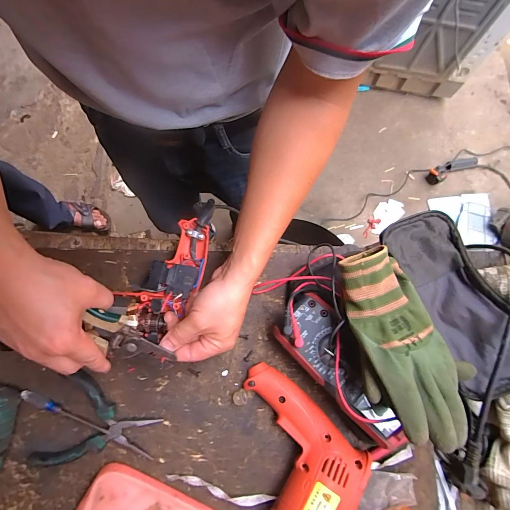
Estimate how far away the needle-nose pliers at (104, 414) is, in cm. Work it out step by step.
Opposite edges: (28, 458), (153, 458)
True span across the view ≈ 15.5 cm
Span in the image = 153 - 28 = 125 px
Focal length ≈ 300 px
Distance = focal length * true span / span in the image = 300 * 15.5 / 125 = 37.2 cm
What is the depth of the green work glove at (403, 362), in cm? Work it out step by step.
Opposite edges: (355, 254), (457, 450)
True span across the view ≈ 23.5 cm
Span in the image = sqrt((457 - 355)^2 + (450 - 254)^2) = 221 px
Distance = focal length * true span / span in the image = 300 * 23.5 / 221 = 31.9 cm
